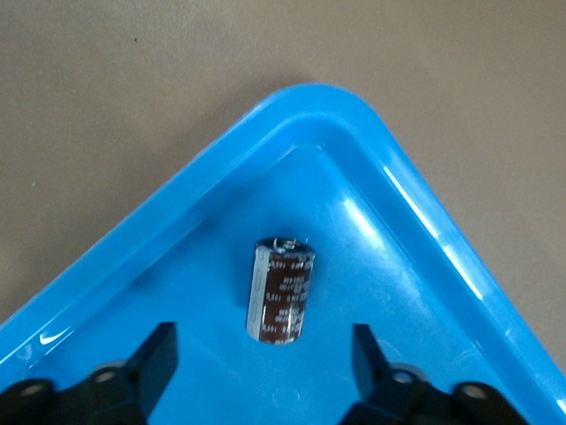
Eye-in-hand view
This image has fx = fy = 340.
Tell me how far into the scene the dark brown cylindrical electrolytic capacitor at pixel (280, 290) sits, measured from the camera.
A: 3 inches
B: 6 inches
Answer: B
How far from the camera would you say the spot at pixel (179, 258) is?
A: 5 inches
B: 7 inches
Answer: B
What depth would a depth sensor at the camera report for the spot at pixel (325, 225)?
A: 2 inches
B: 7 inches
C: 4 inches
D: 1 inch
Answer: B
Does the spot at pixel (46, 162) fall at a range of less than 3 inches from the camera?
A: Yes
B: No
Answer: B
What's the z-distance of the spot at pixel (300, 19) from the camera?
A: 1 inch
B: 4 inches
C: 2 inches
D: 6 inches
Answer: D
